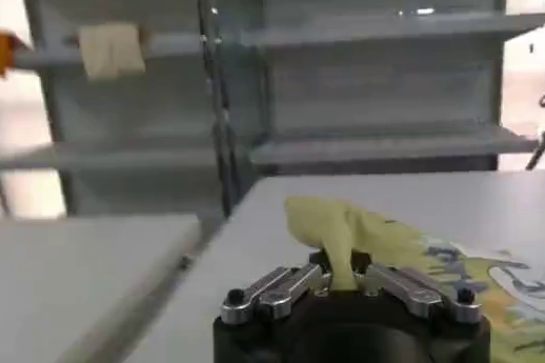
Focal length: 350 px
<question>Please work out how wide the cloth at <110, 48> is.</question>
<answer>18.4 centimeters</answer>
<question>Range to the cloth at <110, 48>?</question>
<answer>106.9 centimeters</answer>
